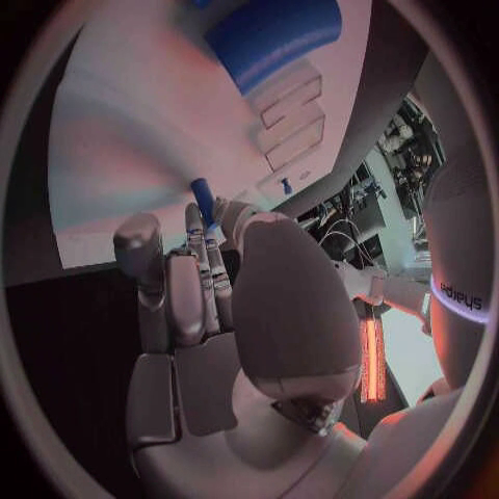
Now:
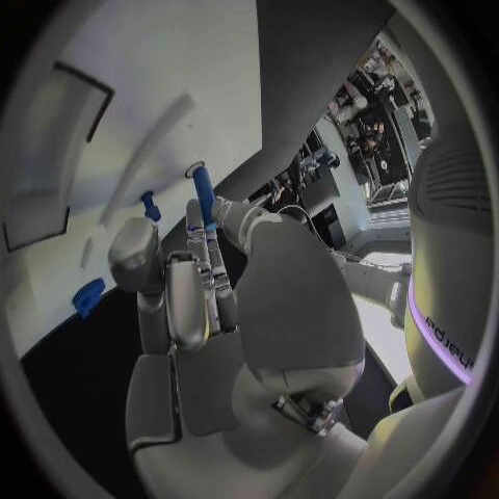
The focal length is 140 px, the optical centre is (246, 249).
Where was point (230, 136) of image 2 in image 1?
[322, 162]
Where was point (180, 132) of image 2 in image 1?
[310, 155]
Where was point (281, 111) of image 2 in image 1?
[346, 151]
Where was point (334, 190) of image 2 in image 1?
[380, 221]
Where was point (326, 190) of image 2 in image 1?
[373, 220]
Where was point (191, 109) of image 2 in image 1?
[318, 147]
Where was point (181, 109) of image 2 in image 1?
[315, 147]
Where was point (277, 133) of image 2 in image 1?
[341, 163]
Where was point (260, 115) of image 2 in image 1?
[337, 153]
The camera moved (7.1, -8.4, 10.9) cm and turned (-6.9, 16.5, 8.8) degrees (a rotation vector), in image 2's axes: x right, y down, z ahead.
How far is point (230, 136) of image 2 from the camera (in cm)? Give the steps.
In image 1: (322, 162)
Lens distortion: too large to triangulate
Depth by eye ≈ 12.5 cm
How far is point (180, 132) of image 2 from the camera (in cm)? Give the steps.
In image 1: (310, 155)
Lens distortion: too large to triangulate
Depth by eye ≈ 7.7 cm
